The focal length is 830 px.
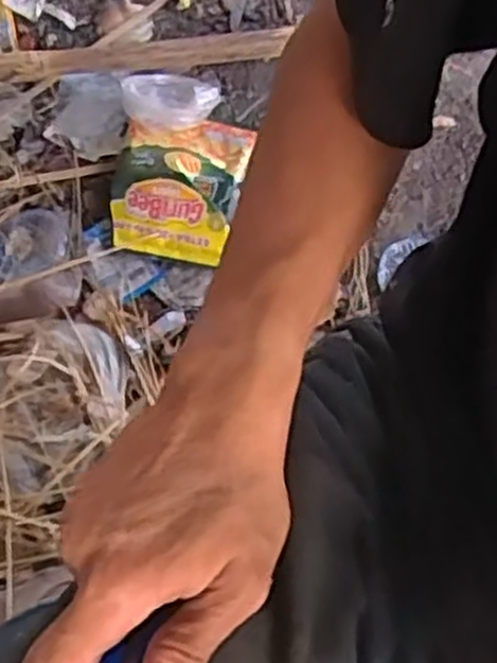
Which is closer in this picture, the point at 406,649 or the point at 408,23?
the point at 408,23

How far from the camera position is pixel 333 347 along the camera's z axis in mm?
485

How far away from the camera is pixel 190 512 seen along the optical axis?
0.338m

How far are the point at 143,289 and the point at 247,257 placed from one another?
1.616 feet

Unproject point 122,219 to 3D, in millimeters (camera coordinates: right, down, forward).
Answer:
(-134, -119, 867)

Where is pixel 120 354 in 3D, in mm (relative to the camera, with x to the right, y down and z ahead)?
(-130, 22, 840)

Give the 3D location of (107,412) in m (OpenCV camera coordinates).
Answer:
(-0.135, 0.075, 0.803)

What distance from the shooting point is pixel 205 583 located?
1.088 ft

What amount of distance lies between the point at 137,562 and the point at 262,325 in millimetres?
112

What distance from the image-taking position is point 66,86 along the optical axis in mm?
920

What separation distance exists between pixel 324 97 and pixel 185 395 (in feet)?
0.545

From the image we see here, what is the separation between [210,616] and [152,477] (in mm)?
56

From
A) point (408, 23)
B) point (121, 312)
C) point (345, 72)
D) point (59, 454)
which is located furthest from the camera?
point (121, 312)

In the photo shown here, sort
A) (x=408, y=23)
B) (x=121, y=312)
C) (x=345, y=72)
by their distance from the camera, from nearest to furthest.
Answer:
(x=408, y=23)
(x=345, y=72)
(x=121, y=312)

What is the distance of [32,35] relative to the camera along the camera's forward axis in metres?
0.950

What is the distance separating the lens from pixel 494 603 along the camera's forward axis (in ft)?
1.329

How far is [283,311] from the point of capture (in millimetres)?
379

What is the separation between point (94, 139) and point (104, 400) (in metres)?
0.310

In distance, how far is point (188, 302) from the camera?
875 mm

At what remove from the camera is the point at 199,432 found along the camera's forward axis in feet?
1.167

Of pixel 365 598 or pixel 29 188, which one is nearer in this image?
pixel 365 598

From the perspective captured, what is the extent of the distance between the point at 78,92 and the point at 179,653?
0.737 m

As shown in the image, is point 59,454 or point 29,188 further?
point 29,188
